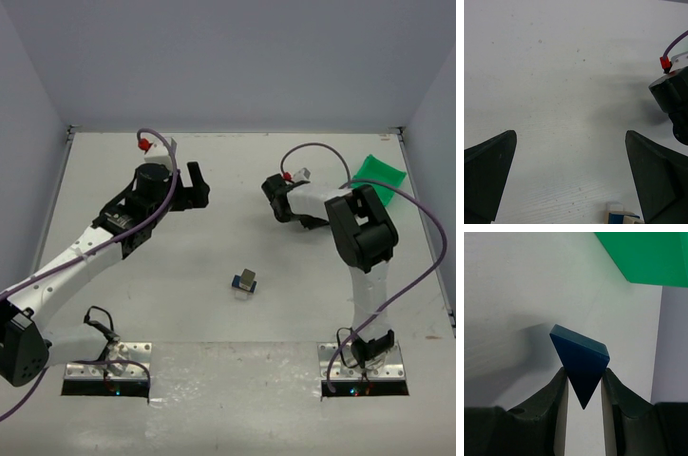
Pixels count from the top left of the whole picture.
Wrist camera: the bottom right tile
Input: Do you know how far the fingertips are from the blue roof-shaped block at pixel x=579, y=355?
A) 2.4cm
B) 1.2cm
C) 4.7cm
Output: A
